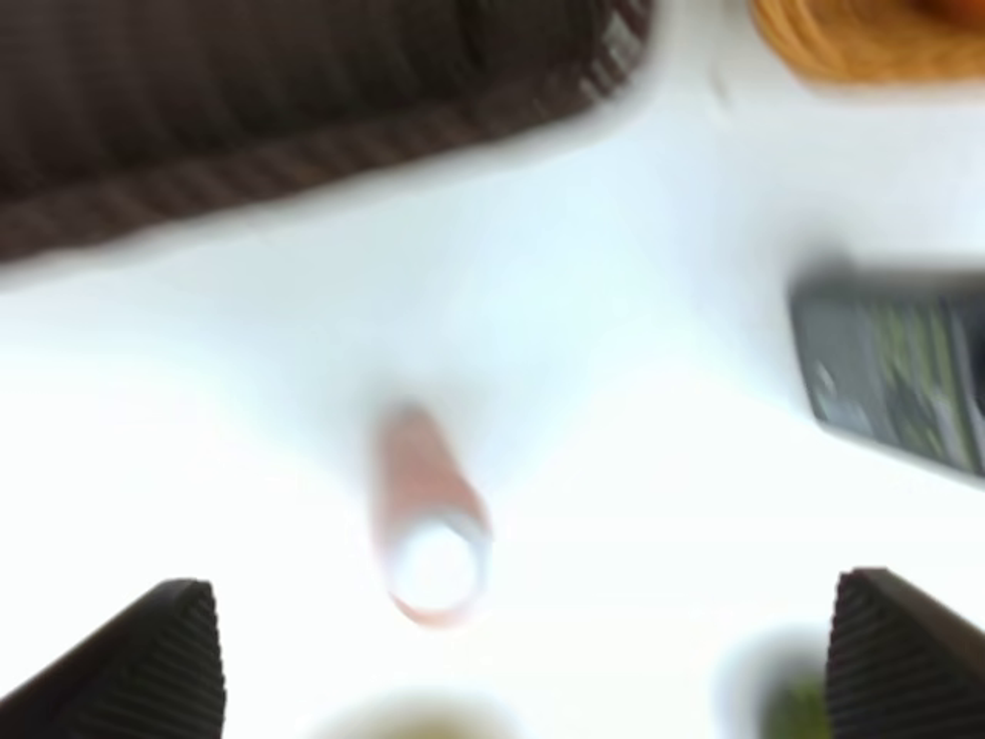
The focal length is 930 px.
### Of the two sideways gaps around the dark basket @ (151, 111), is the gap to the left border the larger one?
No.

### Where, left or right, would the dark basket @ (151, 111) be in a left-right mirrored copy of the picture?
Right.

